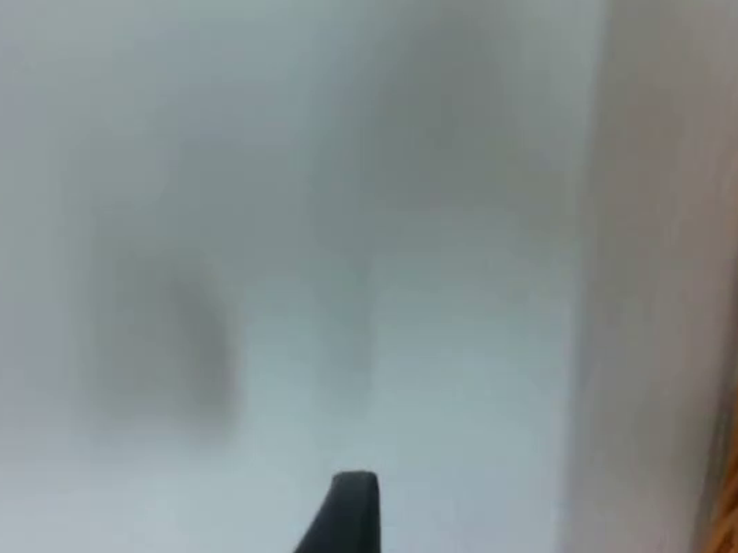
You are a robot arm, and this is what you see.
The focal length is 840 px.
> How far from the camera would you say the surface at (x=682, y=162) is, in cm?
18.9 cm.
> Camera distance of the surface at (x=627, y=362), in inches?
Looks like 7.9 in.
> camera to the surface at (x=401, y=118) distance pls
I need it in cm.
About 15.6 cm.
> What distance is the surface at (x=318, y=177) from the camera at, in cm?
The camera is 15.2 cm from the surface at (x=318, y=177).
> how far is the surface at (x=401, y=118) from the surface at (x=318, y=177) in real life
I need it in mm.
It comes to 19 mm.
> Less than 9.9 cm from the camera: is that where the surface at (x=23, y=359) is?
nope
